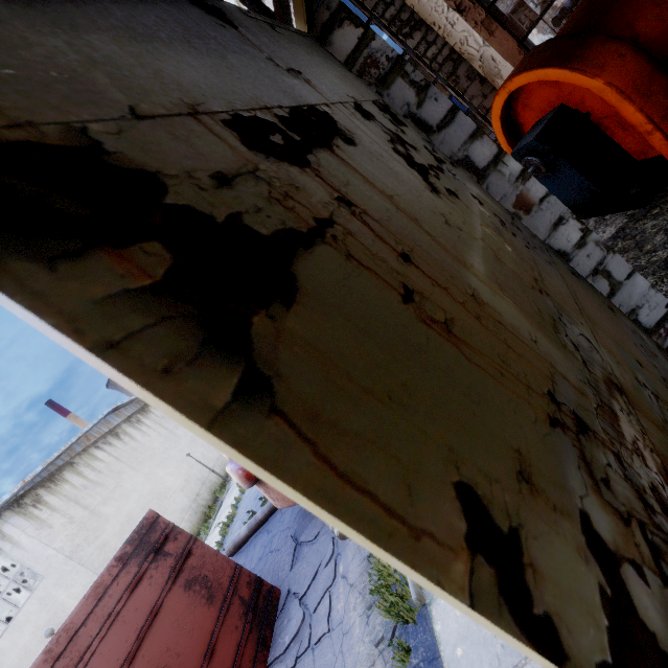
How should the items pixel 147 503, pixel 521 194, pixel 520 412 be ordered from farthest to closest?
1. pixel 147 503
2. pixel 521 194
3. pixel 520 412

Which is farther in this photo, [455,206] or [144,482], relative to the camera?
[144,482]

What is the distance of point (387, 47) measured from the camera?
2.39 m

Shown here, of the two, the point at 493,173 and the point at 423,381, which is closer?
the point at 423,381

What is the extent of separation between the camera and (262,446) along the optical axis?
365mm

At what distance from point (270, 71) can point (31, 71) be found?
3.14ft

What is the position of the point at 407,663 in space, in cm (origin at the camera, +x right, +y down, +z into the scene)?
(77, 349, 354)

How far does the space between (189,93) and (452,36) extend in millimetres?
9769

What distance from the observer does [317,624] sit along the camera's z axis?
202 inches

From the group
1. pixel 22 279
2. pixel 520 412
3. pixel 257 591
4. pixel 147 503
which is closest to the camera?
pixel 22 279

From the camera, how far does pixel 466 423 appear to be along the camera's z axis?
60 centimetres

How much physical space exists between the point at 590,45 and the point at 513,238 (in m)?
4.14

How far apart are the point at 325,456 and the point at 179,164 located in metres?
0.55

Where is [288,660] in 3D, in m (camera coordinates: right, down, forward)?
(-0.72, 5.07, 5.19)

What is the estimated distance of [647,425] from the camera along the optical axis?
1.22 meters

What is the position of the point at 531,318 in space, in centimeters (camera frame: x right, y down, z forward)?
(72, -6, 122)

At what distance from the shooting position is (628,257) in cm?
403

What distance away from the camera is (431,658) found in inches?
133

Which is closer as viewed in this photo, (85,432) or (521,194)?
(521,194)

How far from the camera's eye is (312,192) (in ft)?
2.70

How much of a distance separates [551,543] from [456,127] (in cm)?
277

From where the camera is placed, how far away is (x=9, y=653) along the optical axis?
1485cm

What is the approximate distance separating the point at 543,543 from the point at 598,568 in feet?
0.46
